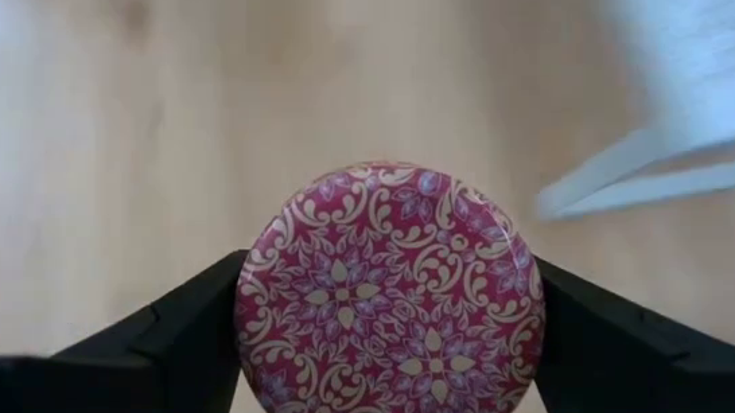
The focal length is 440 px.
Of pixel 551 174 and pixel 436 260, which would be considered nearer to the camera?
pixel 436 260

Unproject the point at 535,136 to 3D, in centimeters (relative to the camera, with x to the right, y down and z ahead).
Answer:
(11.0, -4.6, 29.3)

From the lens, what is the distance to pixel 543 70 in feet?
0.989

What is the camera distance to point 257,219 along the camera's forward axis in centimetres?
29.2

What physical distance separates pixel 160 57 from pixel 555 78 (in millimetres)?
285

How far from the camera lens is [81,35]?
1.068ft

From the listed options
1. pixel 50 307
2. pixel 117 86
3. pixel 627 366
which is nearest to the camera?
pixel 627 366

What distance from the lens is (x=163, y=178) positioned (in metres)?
0.300

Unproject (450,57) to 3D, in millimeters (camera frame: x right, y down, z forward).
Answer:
(58, -105, 306)

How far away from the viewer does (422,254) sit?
80mm

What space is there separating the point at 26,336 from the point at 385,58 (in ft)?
1.031

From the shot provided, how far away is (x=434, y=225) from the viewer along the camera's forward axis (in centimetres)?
8.1

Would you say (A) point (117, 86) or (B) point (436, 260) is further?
(A) point (117, 86)

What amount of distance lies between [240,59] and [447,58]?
15.0 cm

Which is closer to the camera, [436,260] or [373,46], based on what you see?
[436,260]

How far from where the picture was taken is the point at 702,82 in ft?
0.964

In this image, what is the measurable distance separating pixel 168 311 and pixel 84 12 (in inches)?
14.33

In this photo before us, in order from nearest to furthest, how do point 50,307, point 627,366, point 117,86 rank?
point 627,366
point 50,307
point 117,86

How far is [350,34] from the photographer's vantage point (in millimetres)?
314

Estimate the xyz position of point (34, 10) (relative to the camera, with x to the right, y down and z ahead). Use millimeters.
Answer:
(-269, -159, 332)

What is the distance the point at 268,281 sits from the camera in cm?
7.9

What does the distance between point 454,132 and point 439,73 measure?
0.044 meters

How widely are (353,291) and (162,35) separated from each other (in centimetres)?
32.2
